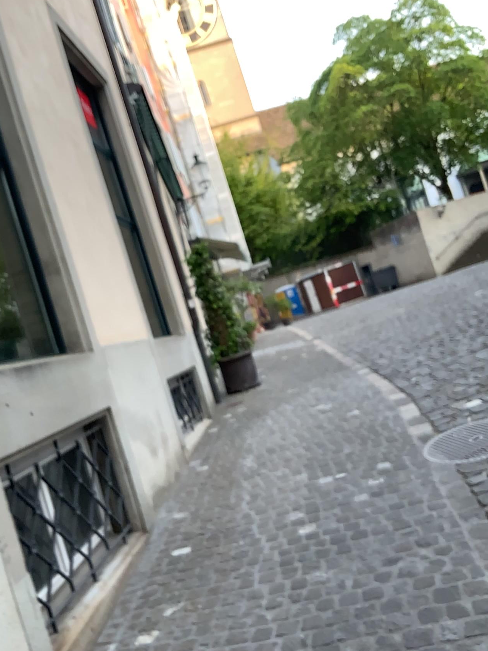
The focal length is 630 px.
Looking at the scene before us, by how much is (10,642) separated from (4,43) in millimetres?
3729

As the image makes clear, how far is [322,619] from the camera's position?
2.55 metres

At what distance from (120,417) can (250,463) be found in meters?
1.15

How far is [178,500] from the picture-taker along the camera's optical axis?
14.8ft

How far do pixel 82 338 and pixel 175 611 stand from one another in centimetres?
183

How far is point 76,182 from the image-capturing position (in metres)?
4.89

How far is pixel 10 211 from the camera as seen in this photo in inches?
166

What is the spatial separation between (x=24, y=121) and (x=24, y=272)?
101 centimetres

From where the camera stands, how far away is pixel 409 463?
3.97m

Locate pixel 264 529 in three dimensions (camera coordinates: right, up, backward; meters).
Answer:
(0.12, -1.16, -3.59)

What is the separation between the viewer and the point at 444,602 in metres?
2.42

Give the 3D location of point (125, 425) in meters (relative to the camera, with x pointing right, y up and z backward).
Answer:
(-0.83, -0.71, -4.45)

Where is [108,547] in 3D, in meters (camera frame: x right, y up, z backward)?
(-0.78, -1.27, -3.64)

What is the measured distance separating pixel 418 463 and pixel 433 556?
3.95 ft

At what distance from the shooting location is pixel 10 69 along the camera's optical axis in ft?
13.8

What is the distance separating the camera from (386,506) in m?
3.41

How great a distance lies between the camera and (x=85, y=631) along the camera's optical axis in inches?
117

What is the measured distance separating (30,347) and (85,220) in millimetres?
1129
